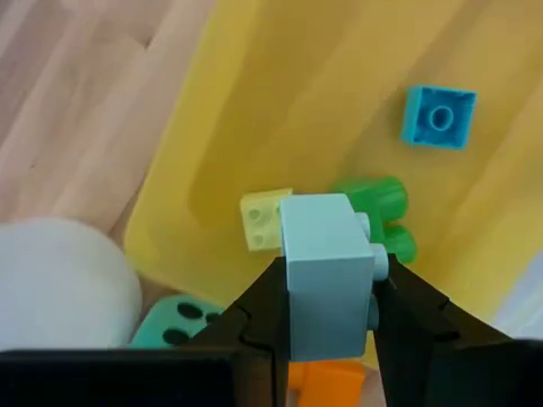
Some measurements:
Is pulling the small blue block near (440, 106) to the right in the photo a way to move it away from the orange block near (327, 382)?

yes

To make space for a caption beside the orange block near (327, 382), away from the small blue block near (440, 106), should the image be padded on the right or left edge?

left

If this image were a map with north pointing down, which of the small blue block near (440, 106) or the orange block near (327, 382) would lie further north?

the orange block

